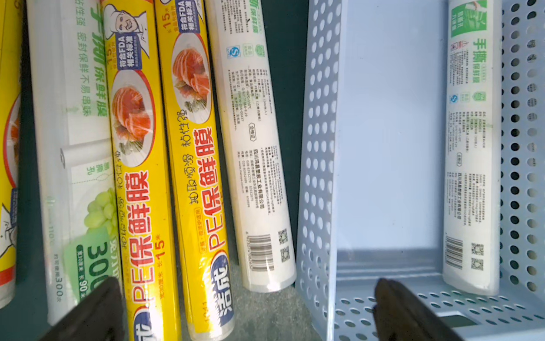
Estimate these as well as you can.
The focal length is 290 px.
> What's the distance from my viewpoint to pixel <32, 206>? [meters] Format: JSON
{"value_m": 0.222}
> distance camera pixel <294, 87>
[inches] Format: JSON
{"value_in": 11.1}
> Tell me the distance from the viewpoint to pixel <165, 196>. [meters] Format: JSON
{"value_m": 0.224}
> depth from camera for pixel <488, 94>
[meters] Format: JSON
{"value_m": 0.287}
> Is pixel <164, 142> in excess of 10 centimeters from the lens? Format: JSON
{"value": true}
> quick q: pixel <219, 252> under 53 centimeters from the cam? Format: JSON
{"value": true}
